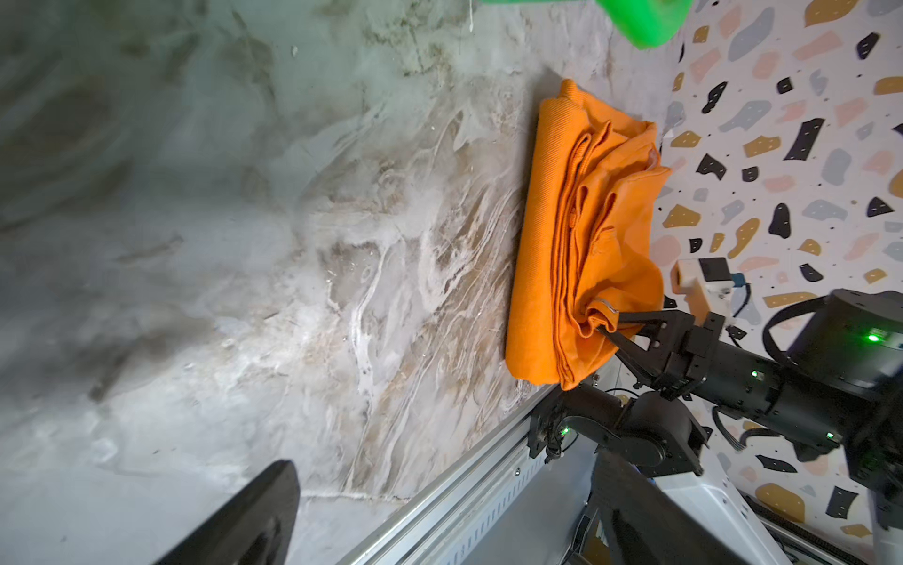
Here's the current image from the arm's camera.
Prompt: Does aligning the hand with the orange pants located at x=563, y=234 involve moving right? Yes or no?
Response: Yes

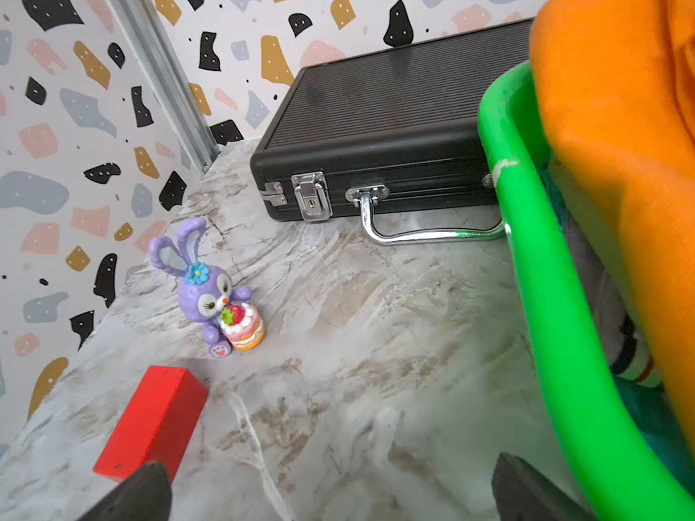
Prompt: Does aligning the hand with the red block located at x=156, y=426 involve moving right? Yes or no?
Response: No

